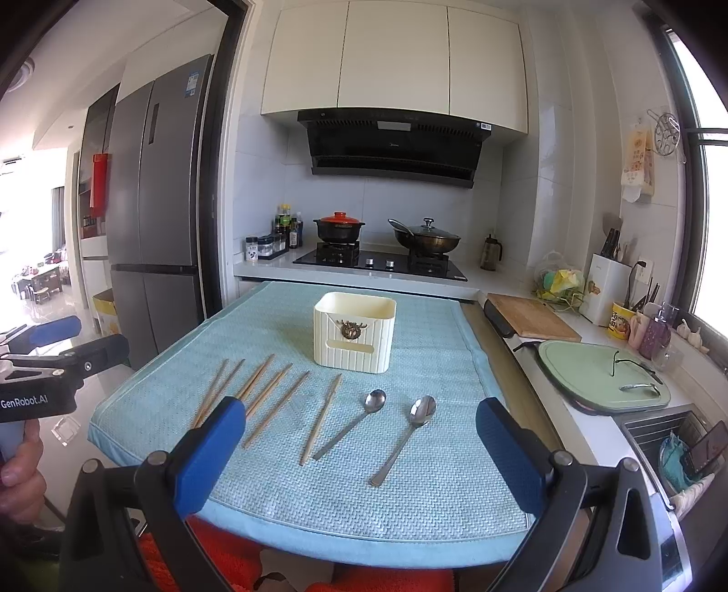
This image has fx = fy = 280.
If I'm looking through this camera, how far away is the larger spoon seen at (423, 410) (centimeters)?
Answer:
44.2 cm
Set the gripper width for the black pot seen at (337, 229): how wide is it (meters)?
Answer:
0.203 m
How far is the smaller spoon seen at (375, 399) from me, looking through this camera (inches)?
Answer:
18.3 in
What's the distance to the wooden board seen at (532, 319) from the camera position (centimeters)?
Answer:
69.1 cm
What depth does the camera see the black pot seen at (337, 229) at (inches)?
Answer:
48.8 in
